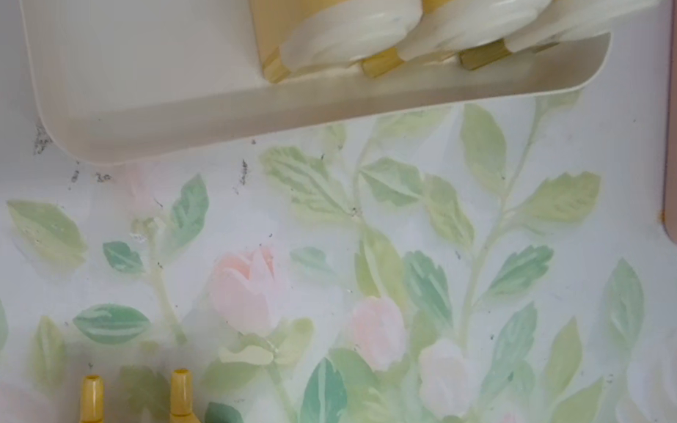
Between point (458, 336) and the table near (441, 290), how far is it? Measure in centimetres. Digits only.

2.7

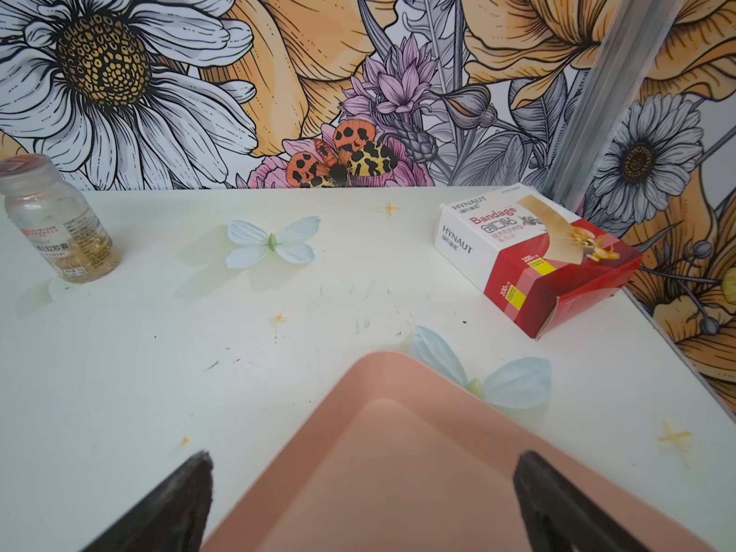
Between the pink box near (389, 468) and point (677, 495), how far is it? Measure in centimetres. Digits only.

16.2

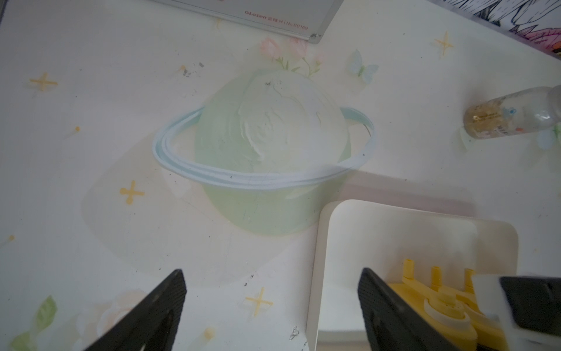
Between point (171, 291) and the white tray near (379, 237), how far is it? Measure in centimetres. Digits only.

26.0

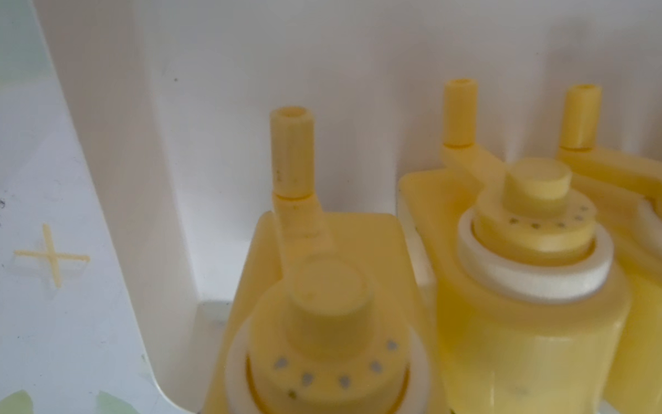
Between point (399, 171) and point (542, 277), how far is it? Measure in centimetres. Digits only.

8.4

